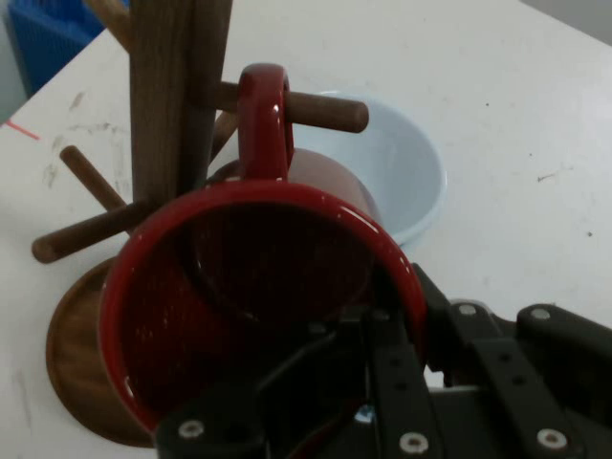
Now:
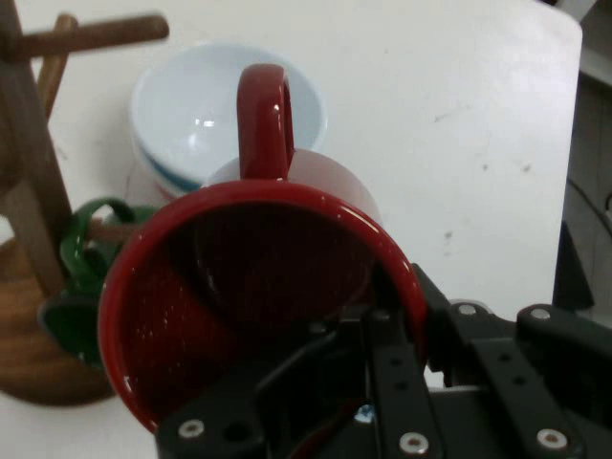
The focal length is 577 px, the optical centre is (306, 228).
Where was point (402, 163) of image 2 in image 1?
[504, 223]
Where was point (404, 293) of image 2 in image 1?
on the gripper
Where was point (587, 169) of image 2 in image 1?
out of view
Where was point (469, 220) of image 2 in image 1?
[575, 289]
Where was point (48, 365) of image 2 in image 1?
hidden
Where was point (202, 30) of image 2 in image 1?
[305, 75]
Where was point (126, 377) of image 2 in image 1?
on the gripper
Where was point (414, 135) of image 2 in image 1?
[516, 194]
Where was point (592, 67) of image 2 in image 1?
out of view
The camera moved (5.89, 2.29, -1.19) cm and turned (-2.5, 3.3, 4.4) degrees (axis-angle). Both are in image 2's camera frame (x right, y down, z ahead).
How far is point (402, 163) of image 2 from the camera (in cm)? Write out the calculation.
In image 1: (504, 223)
Lens distortion: small
Without the rotation = (504, 223) rotated by (2.5, -3.3, -4.4) degrees = (466, 184)
Shift in x = 466 - 402 = 64 px
Pixels from centre = 466 - 306 = 160 px
Depth = (focal length * move right - pixels from centre * move ahead) / shift = (577 * 5.89 - 160 * (-1.19)) / 64 = (3398.53 - (-190.4)) / 64 = 3588.93 / 64 = 56.1 cm
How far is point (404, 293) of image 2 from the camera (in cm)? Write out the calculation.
In image 1: it moves with the camera, so can't triangulate
Depth by eye ≈ 15.6 cm
